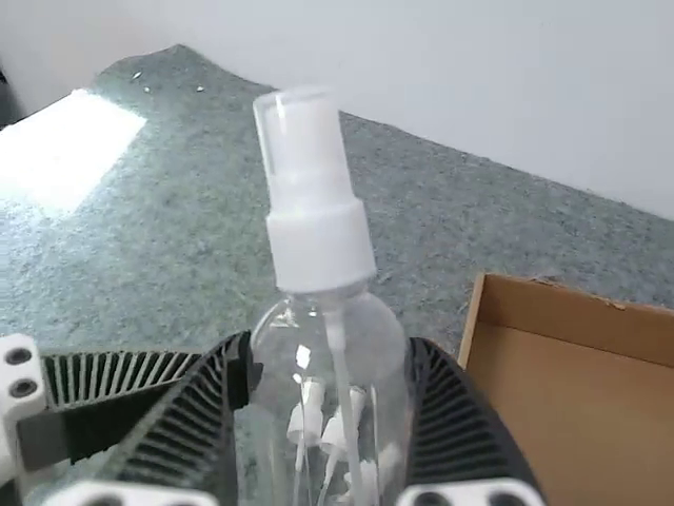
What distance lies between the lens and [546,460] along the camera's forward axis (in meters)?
0.339

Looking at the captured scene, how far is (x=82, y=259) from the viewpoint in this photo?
0.461 metres

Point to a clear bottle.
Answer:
(328, 352)

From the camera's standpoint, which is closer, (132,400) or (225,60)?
(132,400)

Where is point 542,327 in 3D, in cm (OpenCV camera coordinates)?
(16.4, 6.1, 39.7)

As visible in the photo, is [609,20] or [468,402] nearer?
[468,402]

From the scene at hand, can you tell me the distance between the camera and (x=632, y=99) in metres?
0.458

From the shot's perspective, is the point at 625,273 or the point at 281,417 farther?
the point at 625,273

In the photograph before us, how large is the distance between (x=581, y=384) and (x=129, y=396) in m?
0.346

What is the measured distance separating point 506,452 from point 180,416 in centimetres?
6.2

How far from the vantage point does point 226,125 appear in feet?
1.964

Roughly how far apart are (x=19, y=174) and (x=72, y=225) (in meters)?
0.132

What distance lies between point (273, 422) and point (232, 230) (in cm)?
37.0

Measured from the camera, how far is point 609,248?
472 mm

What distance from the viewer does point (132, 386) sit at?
14.7cm

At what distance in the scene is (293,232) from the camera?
0.109m

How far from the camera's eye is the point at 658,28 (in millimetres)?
407

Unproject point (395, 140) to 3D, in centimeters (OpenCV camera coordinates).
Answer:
(6.0, -14.0, 58.7)
